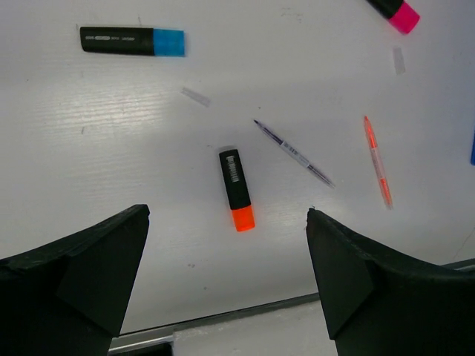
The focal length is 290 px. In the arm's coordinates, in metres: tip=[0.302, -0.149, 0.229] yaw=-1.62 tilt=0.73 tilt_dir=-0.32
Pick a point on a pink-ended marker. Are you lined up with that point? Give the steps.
Pink-ended marker: pixel (399, 14)
Where the gripper would land if lowered vertically: (192, 162)
Gap right in the picture ~ 0.254 m
Gap up in the picture ~ 0.182 m
Picture right, in the arm's axes = (cos(yaw), sin(yaw)) = (cos(-1.62), sin(-1.62)) = (-0.049, -0.999)
Picture up, in the arm's axes = (-sin(yaw), cos(yaw)) = (0.999, -0.049)
Move = gap right * picture right + gap up * picture up = 0.254 * (-0.049, -0.999) + 0.182 * (0.999, -0.049) = (0.169, -0.263) m
New position = tip + move = (0.302, -0.149) + (0.169, -0.263) = (0.471, -0.412) m
Distance to move = sqrt(0.169**2 + (-0.263)**2) = 0.313 m
Lined up (within 0.02 m)? 0.313 >= 0.02, so no
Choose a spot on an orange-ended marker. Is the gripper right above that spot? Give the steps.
Orange-ended marker: pixel (369, 135)
Where the gripper would land if lowered vertically: (192, 162)
Gap right in the picture ~ 0.242 m
Gap up in the picture ~ 0.034 m
Picture right, in the arm's axes = (cos(yaw), sin(yaw)) = (cos(-1.62), sin(-1.62)) = (-0.049, -0.999)
Picture up, in the arm's axes = (-sin(yaw), cos(yaw)) = (0.999, -0.049)
Move = gap right * picture right + gap up * picture up = 0.242 * (-0.049, -0.999) + 0.034 * (0.999, -0.049) = (0.022, -0.243) m
New position = tip + move = (0.302, -0.149) + (0.022, -0.243) = (0.324, -0.392) m
Distance to move = sqrt(0.022**2 + (-0.243)**2) = 0.244 m
Lined up (within 0.02 m)? 0.244 >= 0.02, so no
